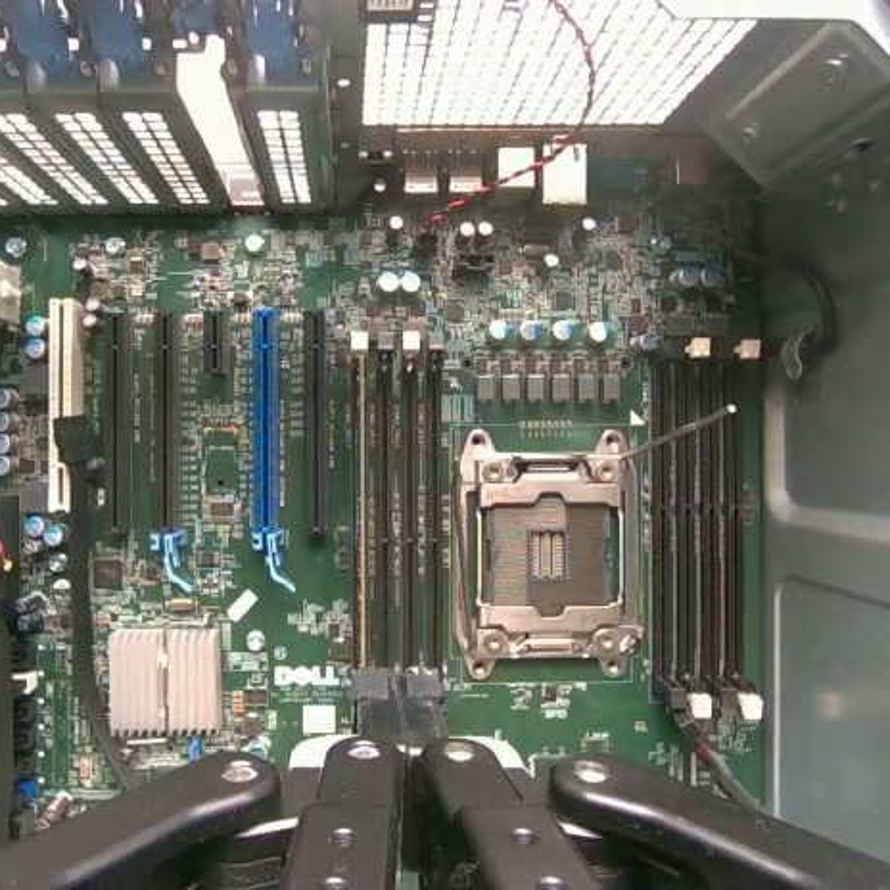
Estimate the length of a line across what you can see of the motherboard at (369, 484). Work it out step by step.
Actual span ≈ 31.6 cm
Edge pixels: (7, 492), (758, 477)
Apparent span = √((758 - 7)² + (492 - 477)²) = 751 px
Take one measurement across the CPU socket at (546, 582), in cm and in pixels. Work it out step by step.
Actual span ≈ 8.4 cm
Edge pixels: (545, 454), (548, 657)
Apparent span = √((548 - 545)² + (657 - 454)²) = 203 px
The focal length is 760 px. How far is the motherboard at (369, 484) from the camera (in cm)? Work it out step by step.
Depth = focal length × actual span / apparent span = 760 × 31.6 / 751 = 32.0 cm
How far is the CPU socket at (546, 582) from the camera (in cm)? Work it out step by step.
Depth = focal length × actual span / apparent span = 760 × 8.4 / 203 = 31.4 cm
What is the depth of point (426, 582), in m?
0.31
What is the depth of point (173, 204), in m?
0.31
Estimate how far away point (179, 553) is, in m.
0.32
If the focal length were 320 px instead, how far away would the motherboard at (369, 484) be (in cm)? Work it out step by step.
Depth = focal length × actual span / apparent span = 320 × 31.6 / 751 = 13.5 cm
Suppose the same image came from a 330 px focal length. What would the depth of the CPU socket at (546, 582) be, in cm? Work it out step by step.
Depth = focal length × actual span / apparent span = 330 × 8.4 / 203 = 13.7 cm
